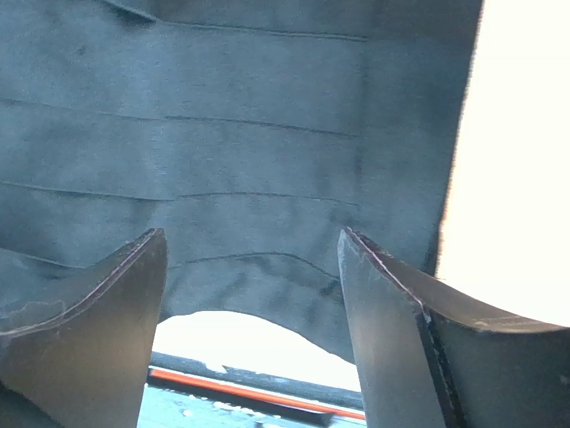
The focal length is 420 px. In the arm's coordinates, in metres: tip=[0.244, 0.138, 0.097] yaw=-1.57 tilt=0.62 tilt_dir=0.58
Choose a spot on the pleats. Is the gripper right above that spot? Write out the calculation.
Pleats: at (163, 142)
Where the gripper would land: (312, 166)
Error right in the picture ≈ -0.087 m
Error up in the picture ≈ 0.007 m
Picture right, in the arm's axes = (cos(yaw), sin(yaw)) = (cos(-1.57), sin(-1.57)) = (0.001, -1.000)
Picture up, in the arm's axes = (-sin(yaw), cos(yaw)) = (1.000, 0.001)
Move = error right × picture right + error up × picture up = -0.087 × (0.001, -1.000) + 0.007 × (1.000, 0.001) = (0.007, 0.087) m
Target = tip + move = (0.244, 0.138) + (0.007, 0.087) = (0.251, 0.225) m
Distance to move = √(0.007² + 0.087²) = 0.087 m
Lined up (within 0.02 m)? 0.087 ≥ 0.02, so no
